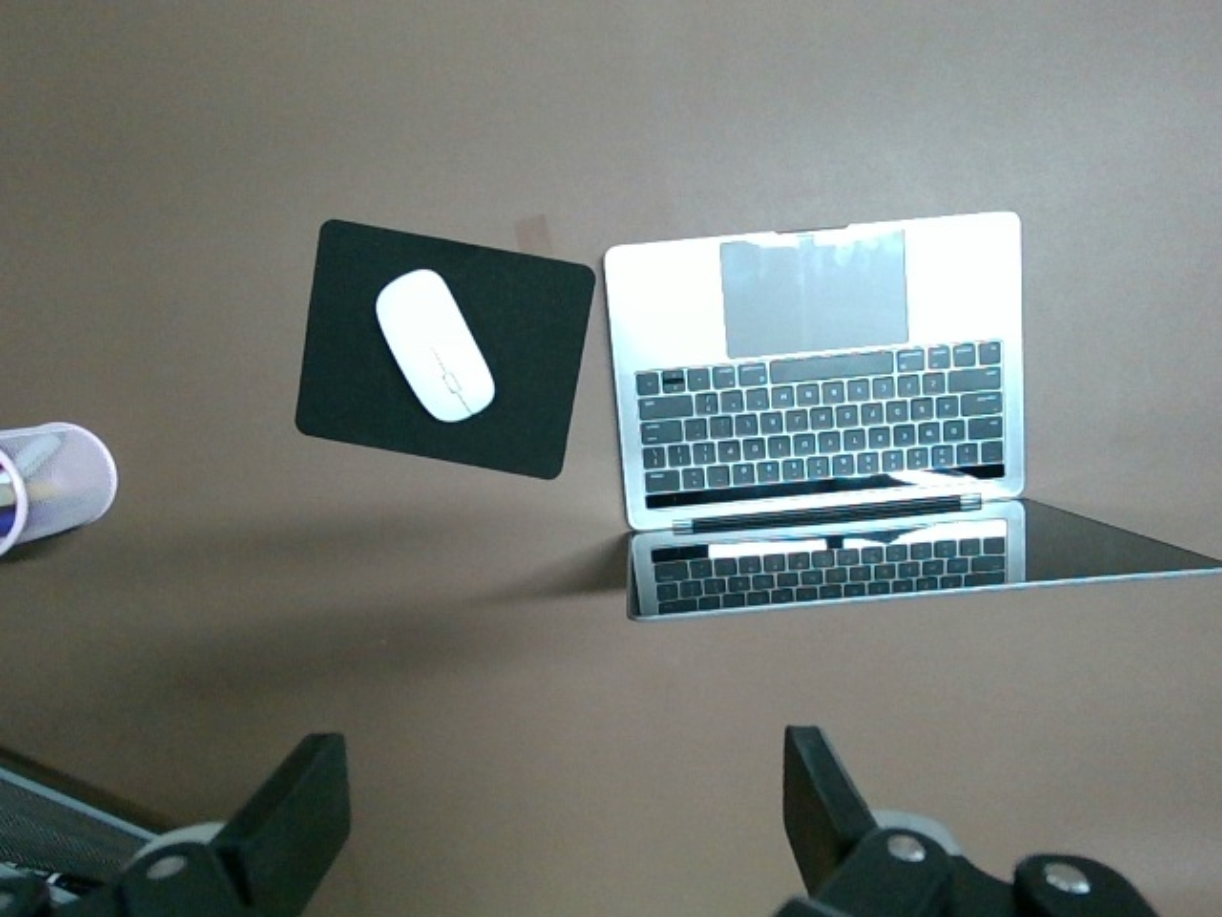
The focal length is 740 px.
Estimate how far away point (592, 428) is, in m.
0.560
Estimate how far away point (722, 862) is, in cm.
60.5
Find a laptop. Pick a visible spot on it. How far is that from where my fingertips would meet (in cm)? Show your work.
Where the fingertips would meet: at (570, 746), depth ≈ 16.4 cm
Laptop: at (821, 381), depth ≈ 54.8 cm
Ahead = object depth - fingertip depth = 54.8 - 16.4 = 38.4 cm
Right of the fingertips ≈ 16.2 cm
Down from the fingertips ≈ -12.6 cm
Total distance = √(ahead² + right² + down²) = √(38.4² + 16.2² + (-12.6)²) = 43.5 cm
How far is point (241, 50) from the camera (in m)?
0.527
